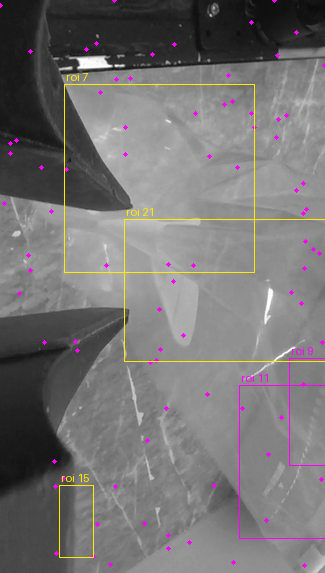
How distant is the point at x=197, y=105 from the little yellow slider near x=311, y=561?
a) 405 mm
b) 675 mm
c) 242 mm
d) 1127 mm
a
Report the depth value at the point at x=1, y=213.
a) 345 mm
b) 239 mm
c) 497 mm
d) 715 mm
a
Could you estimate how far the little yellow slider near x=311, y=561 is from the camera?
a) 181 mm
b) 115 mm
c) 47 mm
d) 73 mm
a
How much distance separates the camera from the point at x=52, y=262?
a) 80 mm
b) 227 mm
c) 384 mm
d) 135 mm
c
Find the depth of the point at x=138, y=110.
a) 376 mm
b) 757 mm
a
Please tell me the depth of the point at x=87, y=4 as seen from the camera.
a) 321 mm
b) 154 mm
a
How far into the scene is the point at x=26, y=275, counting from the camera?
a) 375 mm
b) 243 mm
a
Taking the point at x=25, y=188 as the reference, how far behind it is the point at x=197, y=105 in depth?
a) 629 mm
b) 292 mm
b
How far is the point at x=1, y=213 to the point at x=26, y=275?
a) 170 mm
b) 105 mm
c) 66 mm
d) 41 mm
c
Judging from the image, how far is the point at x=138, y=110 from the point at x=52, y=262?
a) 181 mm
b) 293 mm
a
